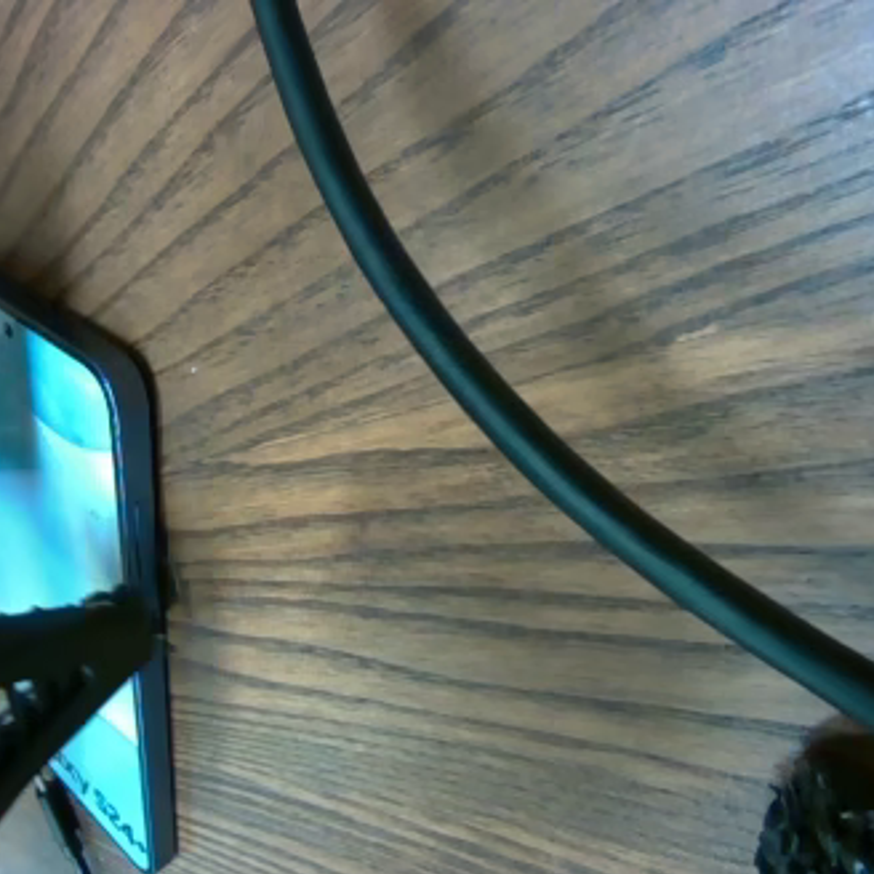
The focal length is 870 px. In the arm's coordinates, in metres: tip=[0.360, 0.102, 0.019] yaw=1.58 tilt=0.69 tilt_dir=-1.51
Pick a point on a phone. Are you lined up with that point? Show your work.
Phone: at (43, 377)
Going straight down, the gripper lands at: (534, 645)
Offset right in the image ≈ -0.111 m
Offset up in the image ≈ 0.015 m
Image right, in the arm's axes = (cos(yaw), sin(yaw)) = (cos(1.58), sin(1.58)) = (-0.009, 1.000)
Image up, in the arm's axes = (-sin(yaw), cos(yaw)) = (-1.000, -0.009)
Move = offset right × image right + offset up × image up = -0.111 × (-0.009, 1.000) + 0.015 × (-1.000, -0.009) = (-0.014, -0.111) m
Target = tip + move = (0.360, 0.102) + (-0.014, -0.111) = (0.346, -0.009) m
Distance to move = √((-0.014)² + (-0.111)²) = 0.112 m
Lined up (within 0.02 m)? 0.112 ≥ 0.02, so no
